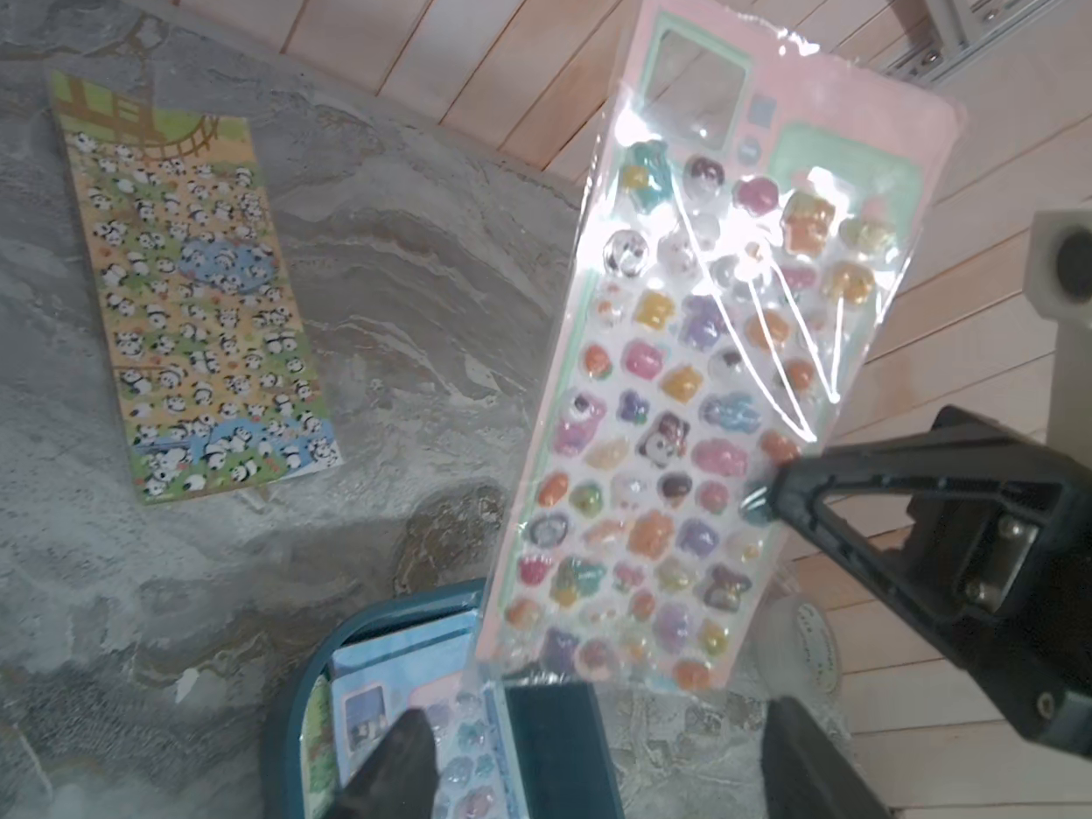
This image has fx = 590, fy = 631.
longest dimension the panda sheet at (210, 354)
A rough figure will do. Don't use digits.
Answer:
twenty-one centimetres
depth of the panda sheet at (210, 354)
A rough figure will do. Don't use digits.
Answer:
thirty-one centimetres
